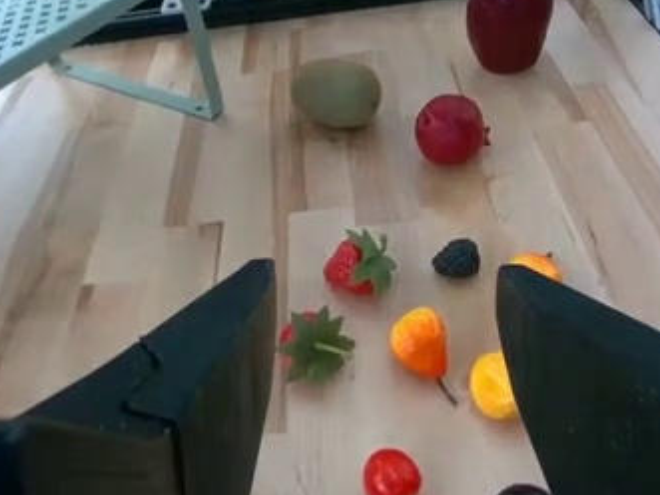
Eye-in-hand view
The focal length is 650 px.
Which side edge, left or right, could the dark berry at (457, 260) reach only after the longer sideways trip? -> left
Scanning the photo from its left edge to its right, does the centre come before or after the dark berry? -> before
